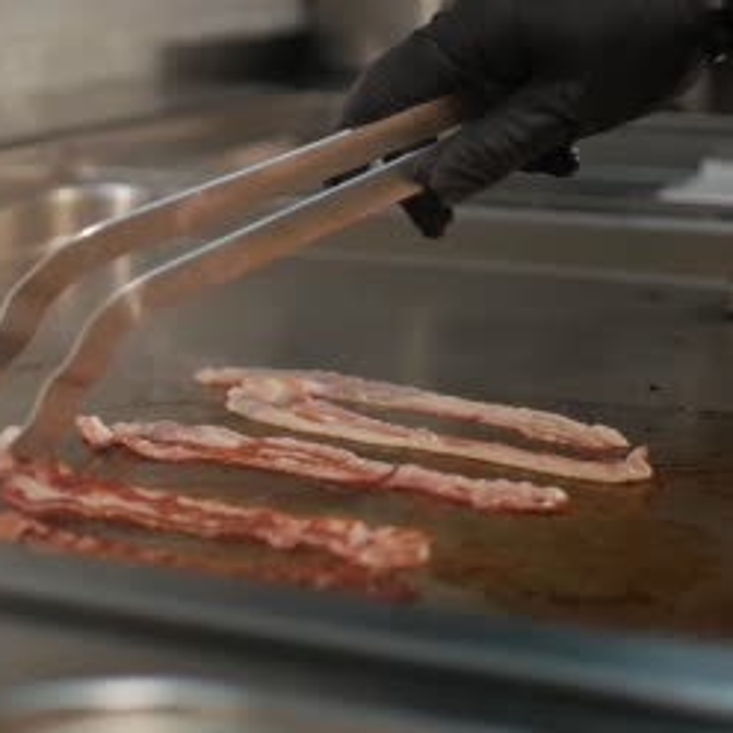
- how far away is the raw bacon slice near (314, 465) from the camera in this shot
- about 1.29 m
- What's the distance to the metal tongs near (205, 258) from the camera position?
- about 1.21 m
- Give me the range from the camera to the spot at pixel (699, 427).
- about 1.38 m
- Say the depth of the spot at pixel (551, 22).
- about 1.29 m
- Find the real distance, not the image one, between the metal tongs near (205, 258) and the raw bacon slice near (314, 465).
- about 0.13 m
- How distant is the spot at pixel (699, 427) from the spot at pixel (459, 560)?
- about 0.25 m
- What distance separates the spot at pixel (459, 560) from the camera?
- about 1.18 m
